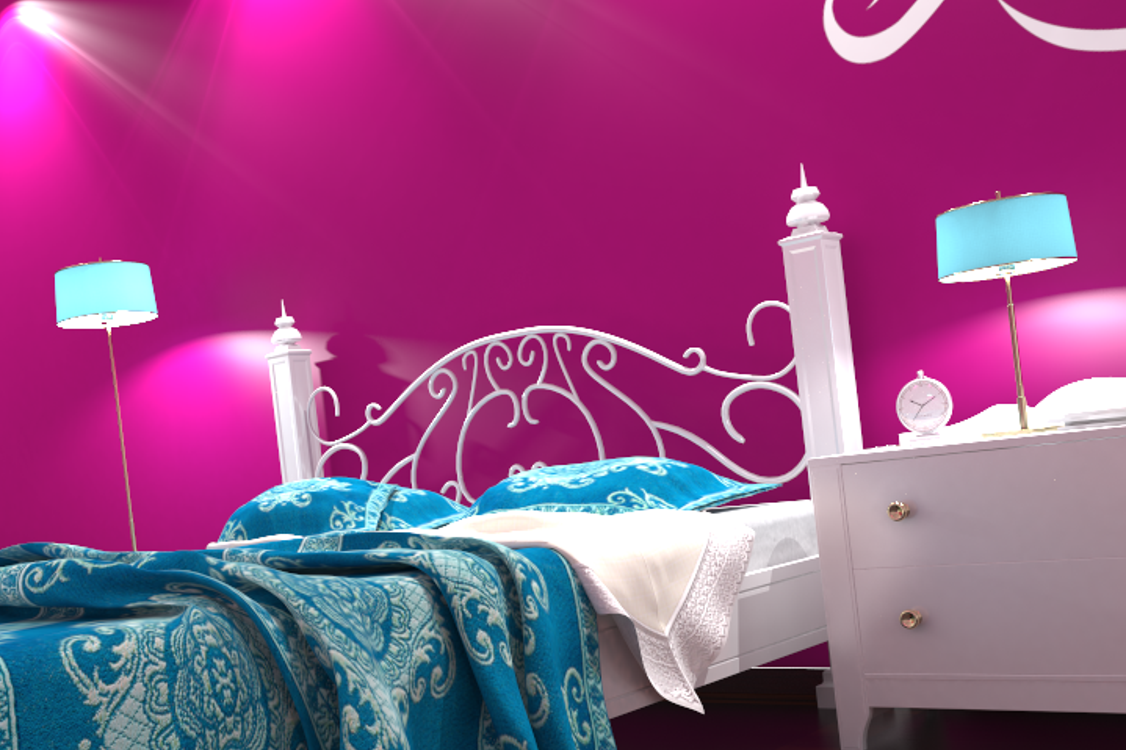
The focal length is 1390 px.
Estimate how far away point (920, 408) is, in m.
2.630
